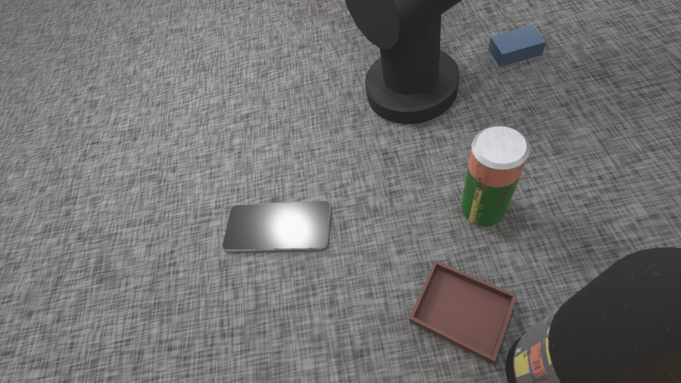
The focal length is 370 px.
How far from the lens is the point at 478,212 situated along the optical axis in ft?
1.403

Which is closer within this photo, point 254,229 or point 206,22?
point 254,229

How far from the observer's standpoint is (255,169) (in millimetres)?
574

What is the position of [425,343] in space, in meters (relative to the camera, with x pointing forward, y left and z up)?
(0.402, -0.093, -0.167)

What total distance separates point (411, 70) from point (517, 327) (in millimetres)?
344

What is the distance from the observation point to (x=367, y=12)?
0.444 meters

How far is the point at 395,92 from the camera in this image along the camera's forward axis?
1.810 ft

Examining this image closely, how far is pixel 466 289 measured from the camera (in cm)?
42.0

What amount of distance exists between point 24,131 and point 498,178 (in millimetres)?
885

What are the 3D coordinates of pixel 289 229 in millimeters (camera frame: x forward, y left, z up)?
(499, 69, -52)

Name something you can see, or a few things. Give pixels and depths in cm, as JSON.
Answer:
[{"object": "phone", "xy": [278, 227], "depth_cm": 50.4}, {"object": "block", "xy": [517, 45], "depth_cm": 56.7}, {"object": "can", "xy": [493, 174], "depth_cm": 35.6}, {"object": "tray", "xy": [464, 310], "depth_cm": 40.9}]

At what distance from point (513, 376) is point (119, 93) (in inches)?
32.19

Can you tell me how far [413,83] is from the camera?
52.6 centimetres

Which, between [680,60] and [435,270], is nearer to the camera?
[435,270]

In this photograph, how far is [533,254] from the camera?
428 mm

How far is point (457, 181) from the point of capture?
1.626ft

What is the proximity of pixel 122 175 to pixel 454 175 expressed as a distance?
0.539 meters

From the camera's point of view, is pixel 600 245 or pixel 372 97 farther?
pixel 372 97
